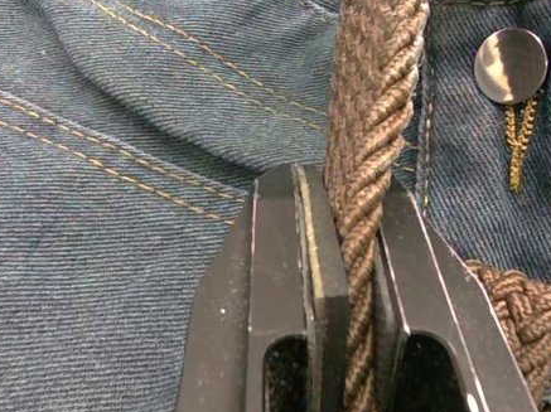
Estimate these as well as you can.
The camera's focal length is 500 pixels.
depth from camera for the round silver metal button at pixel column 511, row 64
About 10.3 cm
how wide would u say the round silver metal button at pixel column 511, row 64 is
About 1.4 cm
